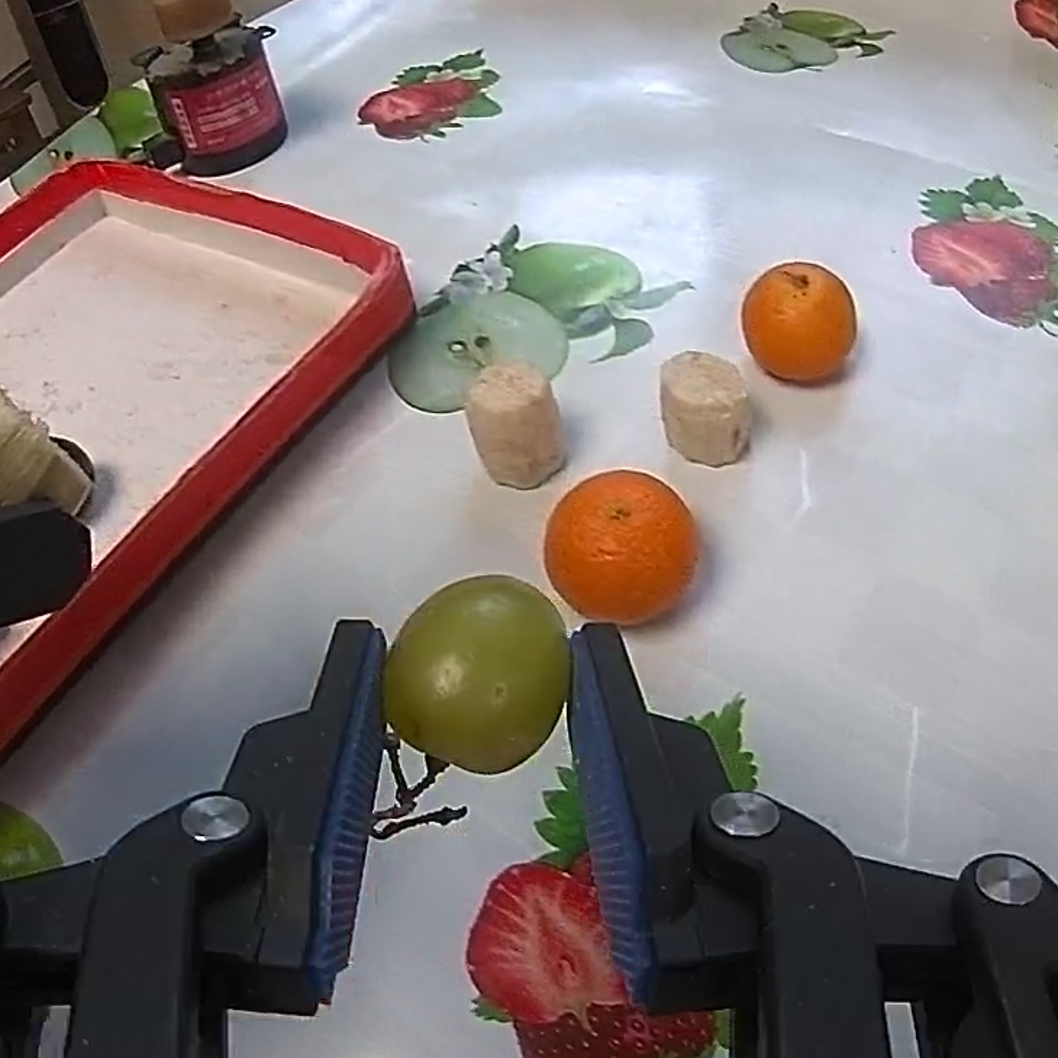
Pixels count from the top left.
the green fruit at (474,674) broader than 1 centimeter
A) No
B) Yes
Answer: B
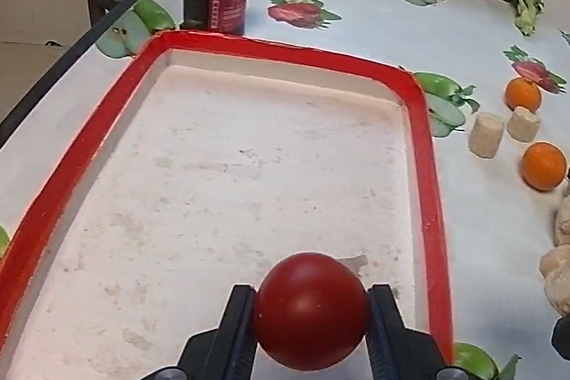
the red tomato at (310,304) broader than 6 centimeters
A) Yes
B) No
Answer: B
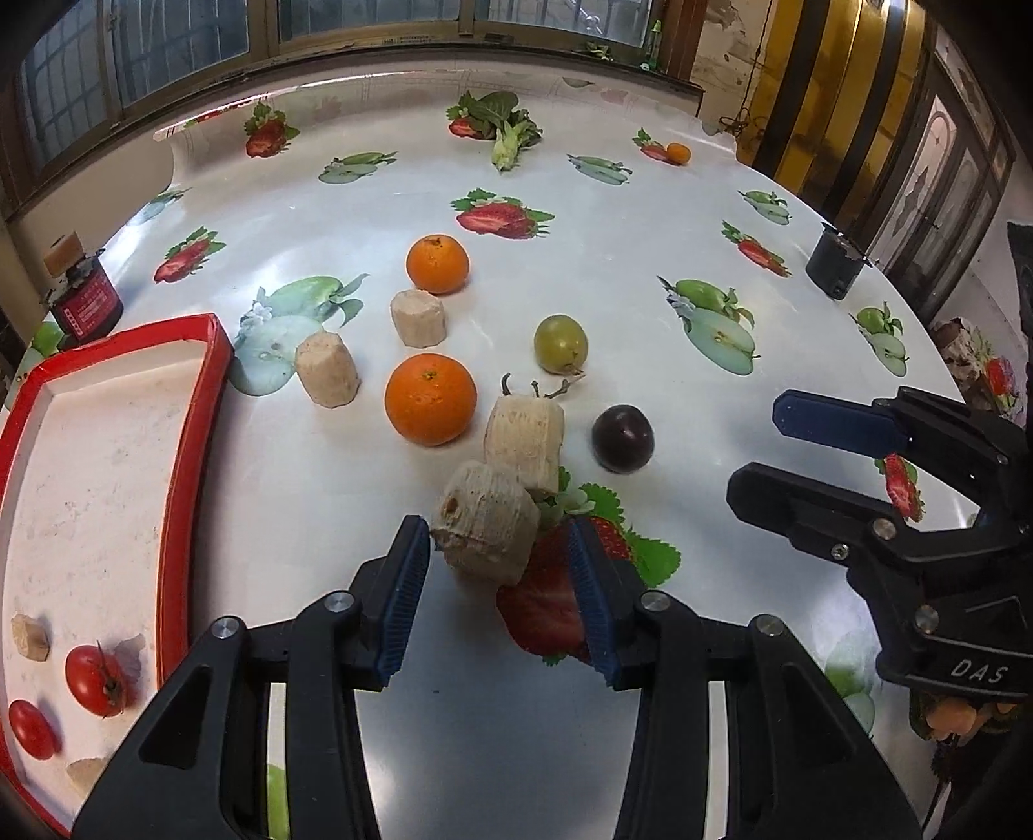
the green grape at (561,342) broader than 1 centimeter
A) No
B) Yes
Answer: B
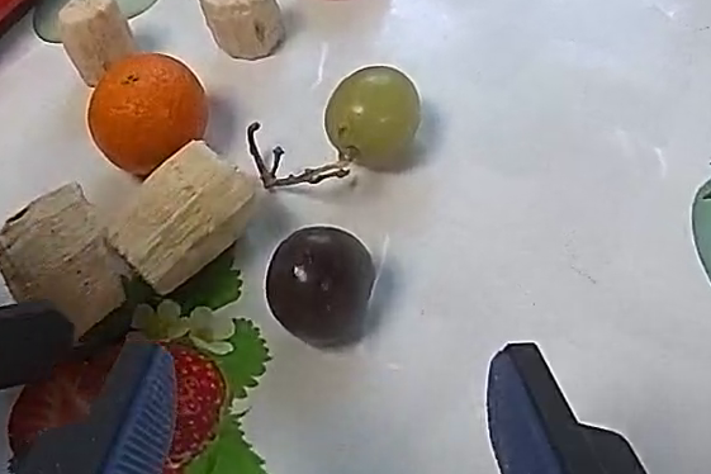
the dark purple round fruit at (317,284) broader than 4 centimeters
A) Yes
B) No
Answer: B
